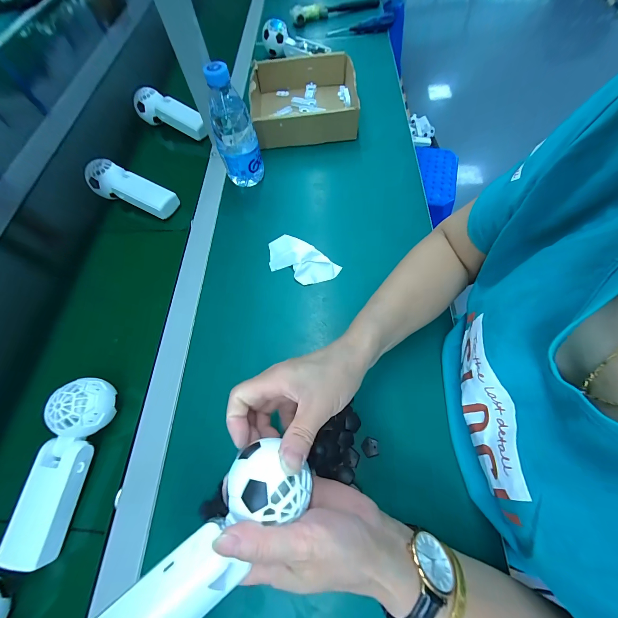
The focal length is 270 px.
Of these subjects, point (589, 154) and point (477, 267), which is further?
point (477, 267)

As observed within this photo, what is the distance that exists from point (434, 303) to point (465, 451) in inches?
6.20

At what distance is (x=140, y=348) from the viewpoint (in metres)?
0.386

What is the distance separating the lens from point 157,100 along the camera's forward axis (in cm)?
54.7

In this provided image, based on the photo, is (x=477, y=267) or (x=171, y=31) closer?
(x=477, y=267)

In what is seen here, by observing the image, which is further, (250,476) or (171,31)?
(171,31)

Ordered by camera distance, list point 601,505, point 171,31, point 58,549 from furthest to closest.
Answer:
point 171,31 > point 58,549 > point 601,505

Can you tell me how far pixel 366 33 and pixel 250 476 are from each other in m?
0.990

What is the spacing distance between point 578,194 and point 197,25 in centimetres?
52.4

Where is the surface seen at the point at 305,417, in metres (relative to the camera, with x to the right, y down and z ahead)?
(-0.002, 0.084, 0.207)

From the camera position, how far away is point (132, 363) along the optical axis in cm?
37.7

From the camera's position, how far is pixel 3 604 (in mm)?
246

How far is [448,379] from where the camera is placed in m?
0.315

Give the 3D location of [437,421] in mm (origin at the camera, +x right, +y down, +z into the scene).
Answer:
(147, 129, 306)

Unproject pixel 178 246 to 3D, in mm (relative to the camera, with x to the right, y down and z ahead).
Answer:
(-219, -104, 448)

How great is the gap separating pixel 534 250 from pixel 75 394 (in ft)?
1.495

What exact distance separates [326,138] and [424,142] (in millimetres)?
1243

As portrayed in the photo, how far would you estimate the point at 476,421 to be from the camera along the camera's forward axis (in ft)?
0.777

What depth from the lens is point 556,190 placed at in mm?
174

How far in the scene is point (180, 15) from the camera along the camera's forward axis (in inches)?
14.38

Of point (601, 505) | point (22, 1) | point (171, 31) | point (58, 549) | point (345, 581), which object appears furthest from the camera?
point (22, 1)

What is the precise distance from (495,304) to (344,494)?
200mm

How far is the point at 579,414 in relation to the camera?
0.512 feet
